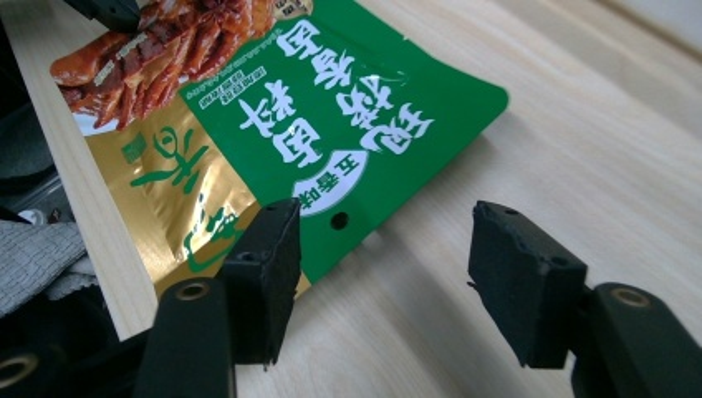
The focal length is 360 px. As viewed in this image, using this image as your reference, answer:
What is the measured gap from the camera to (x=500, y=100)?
0.152 metres

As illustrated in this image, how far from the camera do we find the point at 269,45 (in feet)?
0.602

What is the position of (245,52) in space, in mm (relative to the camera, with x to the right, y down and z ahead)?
(-54, -76, 186)

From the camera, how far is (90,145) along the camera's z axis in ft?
0.661

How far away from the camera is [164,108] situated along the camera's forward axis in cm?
18.6

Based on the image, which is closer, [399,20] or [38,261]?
[399,20]

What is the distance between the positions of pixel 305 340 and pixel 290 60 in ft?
0.423

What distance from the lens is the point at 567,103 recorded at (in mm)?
150

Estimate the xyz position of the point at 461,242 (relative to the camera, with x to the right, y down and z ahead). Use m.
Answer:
(0.043, 0.017, 0.140)

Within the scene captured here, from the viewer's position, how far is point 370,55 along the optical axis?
0.558 ft

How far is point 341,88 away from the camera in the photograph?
0.541 ft

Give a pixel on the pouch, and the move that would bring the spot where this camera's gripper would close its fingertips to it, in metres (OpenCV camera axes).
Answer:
(331,131), offset (-0.017, -0.036, 0.045)

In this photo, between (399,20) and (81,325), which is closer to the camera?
(399,20)

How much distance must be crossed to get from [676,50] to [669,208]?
0.070 metres

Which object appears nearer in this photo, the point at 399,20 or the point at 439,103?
the point at 439,103

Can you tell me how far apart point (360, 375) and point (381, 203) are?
2.54 inches

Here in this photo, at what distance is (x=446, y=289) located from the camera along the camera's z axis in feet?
0.445

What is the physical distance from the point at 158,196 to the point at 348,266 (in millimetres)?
99
